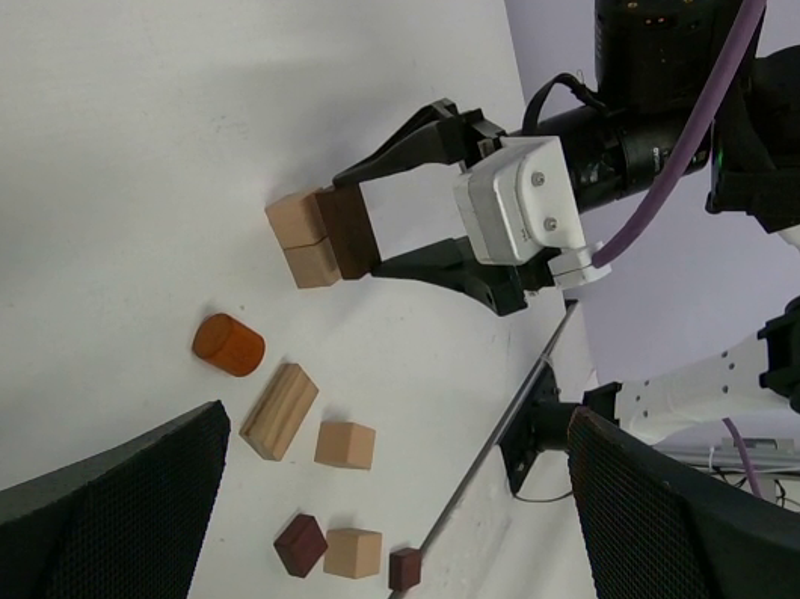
- the small reddish-brown cube near 301,545 offset from the jaw tips along pointing direction: 6 cm
- side shift to align with the small reddish-brown cube near 301,545: left: 7 cm
- L/R of the tan cube near 353,555 w.r.t. gripper: left
